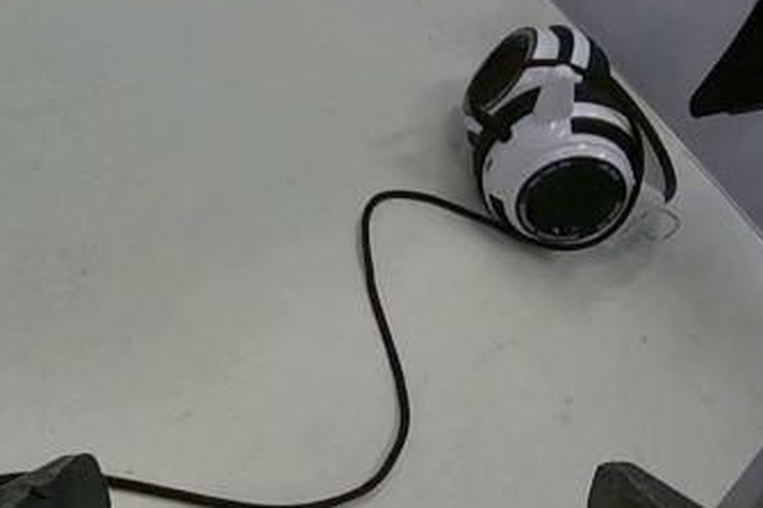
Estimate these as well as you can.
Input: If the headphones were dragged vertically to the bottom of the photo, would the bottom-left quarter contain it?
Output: no
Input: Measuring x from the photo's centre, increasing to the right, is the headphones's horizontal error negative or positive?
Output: positive
